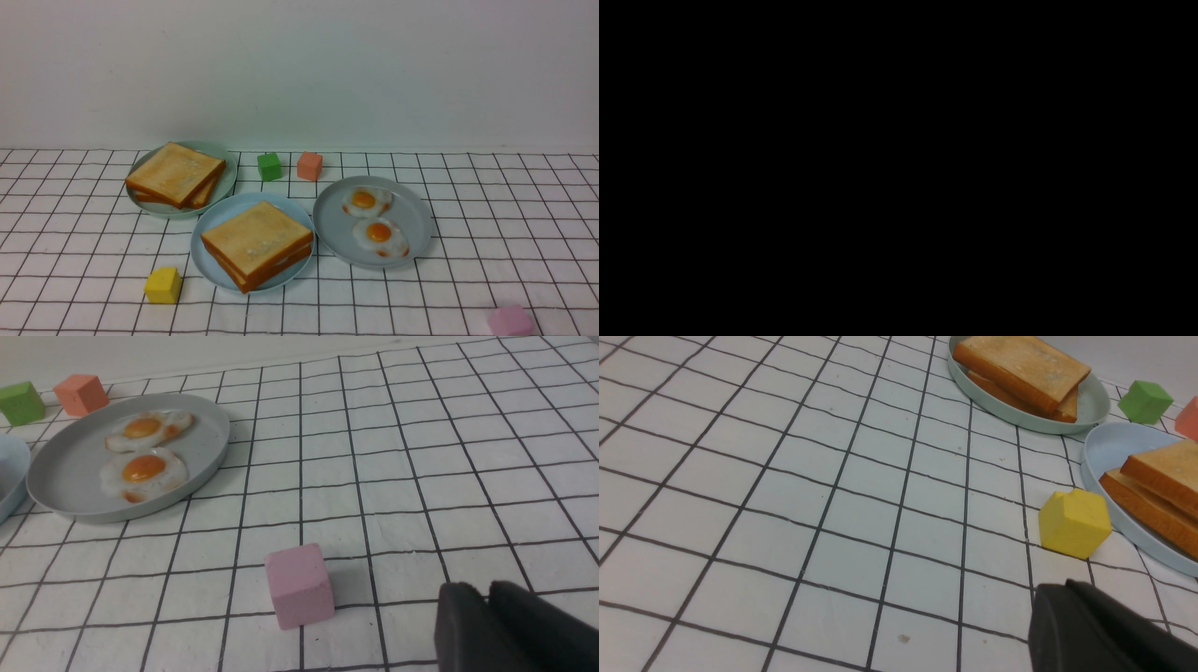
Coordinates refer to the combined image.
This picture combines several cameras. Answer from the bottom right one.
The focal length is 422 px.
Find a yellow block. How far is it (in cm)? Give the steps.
Location: (1073, 522)
Edge pixels: (1040, 511), (1110, 534)
Size in the image = √((1110 - 1040)² + (534 - 511)²) = 74 px
True size ≈ 5.1 cm
Depth = focal length · true size / size in the image = 422 · 5.1 / 74 = 29.1 cm
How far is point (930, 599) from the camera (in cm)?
25.2
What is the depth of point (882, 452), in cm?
33.1
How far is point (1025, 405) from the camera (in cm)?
41.1
